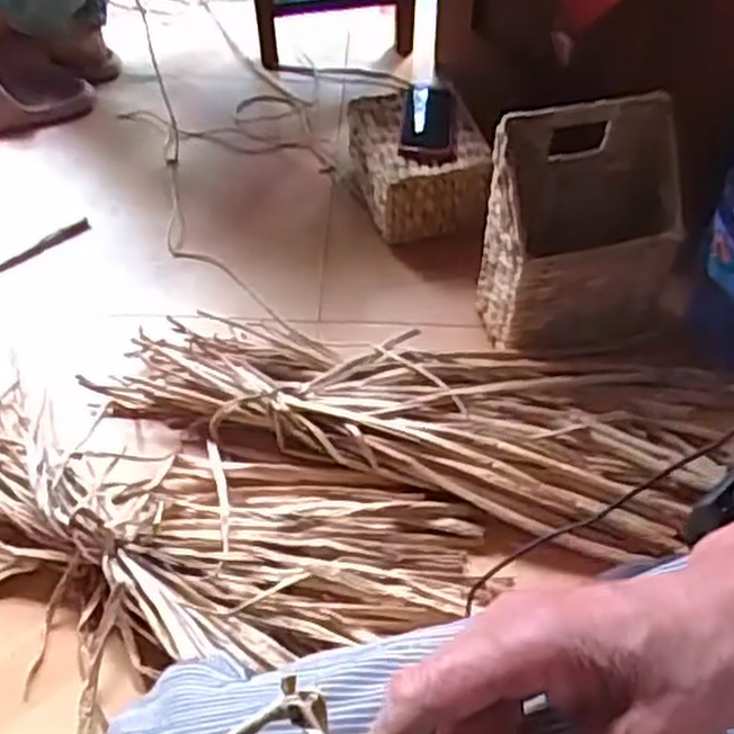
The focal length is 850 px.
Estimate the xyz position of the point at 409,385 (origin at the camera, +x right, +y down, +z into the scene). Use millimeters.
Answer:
(52, 23, 1037)

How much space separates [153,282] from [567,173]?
58.2 cm

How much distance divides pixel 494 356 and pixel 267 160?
57.2 cm

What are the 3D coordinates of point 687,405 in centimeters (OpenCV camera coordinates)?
(39.3, 4.8, 102.7)

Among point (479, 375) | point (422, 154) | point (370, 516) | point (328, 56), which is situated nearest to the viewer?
point (370, 516)

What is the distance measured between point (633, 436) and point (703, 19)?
0.498 m

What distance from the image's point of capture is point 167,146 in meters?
1.449

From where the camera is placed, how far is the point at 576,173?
1079 millimetres

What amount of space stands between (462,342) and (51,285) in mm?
582

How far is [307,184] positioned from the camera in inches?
54.67

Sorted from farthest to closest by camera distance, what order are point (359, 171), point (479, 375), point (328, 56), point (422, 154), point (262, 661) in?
1. point (328, 56)
2. point (359, 171)
3. point (422, 154)
4. point (479, 375)
5. point (262, 661)

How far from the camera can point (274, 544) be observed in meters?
0.919

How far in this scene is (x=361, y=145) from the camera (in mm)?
1292

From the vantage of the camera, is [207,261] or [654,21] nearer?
[654,21]

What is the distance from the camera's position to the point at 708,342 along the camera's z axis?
107.7cm

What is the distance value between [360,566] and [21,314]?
61.4 centimetres

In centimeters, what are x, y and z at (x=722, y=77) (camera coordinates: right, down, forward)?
(43.0, -35.0, 103.4)

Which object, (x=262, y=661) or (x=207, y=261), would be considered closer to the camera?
(x=262, y=661)

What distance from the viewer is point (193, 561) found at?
0.894 metres

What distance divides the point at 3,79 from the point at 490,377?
985mm

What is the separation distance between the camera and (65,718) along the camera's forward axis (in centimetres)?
83.4

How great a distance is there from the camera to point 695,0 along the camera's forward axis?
3.337 feet

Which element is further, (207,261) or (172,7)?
(172,7)
